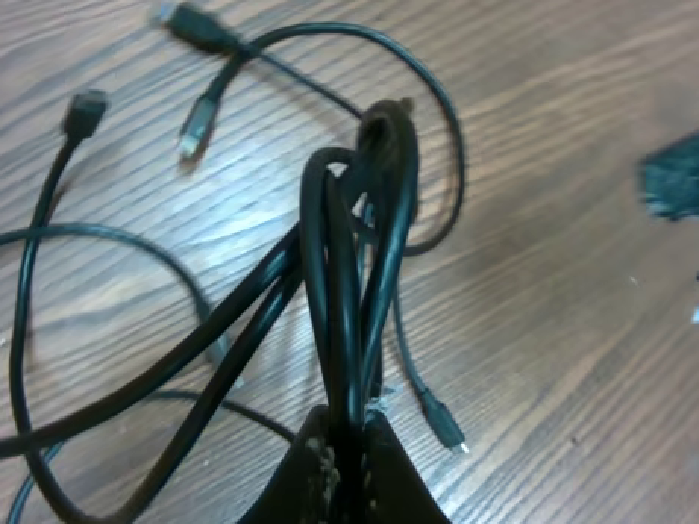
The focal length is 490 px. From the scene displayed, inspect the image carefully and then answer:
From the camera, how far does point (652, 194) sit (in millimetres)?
161

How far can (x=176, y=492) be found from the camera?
0.751 ft

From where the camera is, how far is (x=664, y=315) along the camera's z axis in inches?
12.11

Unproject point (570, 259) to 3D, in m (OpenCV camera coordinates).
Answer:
(0.134, -0.001, 0.295)

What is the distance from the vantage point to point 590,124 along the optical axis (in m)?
0.310

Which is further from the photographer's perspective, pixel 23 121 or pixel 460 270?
pixel 460 270

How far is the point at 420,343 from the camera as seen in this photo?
266 mm

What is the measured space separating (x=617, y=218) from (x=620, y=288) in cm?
4.4

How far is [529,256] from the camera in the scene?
0.288 metres

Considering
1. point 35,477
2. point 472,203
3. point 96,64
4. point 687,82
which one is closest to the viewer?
point 35,477

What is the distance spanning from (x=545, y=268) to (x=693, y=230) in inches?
4.70

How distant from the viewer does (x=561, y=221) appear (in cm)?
29.7

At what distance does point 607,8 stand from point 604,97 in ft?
0.212

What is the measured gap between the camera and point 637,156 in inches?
12.47

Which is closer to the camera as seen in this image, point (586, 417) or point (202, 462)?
point (202, 462)

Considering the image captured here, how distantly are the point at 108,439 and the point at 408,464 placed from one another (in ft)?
0.659

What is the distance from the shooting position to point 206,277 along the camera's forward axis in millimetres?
243

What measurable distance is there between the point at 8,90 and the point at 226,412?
184mm

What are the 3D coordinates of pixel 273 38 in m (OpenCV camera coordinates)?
(-0.041, -0.121, 0.264)

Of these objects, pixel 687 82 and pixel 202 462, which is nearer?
pixel 202 462

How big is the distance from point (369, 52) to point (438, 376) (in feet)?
0.607

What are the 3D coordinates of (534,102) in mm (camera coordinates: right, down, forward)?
(114, -99, 301)

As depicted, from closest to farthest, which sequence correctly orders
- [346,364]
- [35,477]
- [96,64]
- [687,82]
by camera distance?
[346,364] < [35,477] < [96,64] < [687,82]
